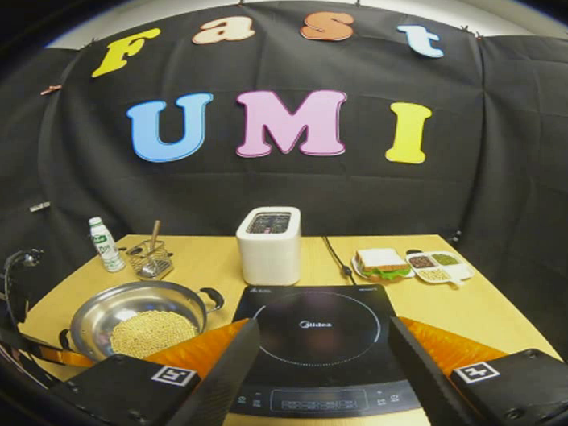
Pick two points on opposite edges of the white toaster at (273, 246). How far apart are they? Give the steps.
Real span ≈ 12.4 cm
Opposite edges: (238, 246), (300, 246)
Span in the image = 300 - 238 = 62 px
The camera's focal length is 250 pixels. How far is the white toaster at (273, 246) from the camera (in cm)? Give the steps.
Depth = focal length · real span / span in the image = 250 · 12.4 / 62 = 50.0 cm
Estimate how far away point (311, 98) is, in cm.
64.7
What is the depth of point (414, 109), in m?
0.678
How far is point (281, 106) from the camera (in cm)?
65.4
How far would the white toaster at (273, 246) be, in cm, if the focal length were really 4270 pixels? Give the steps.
Depth = focal length · real span / span in the image = 4270 · 12.4 / 62 = 854.0 cm
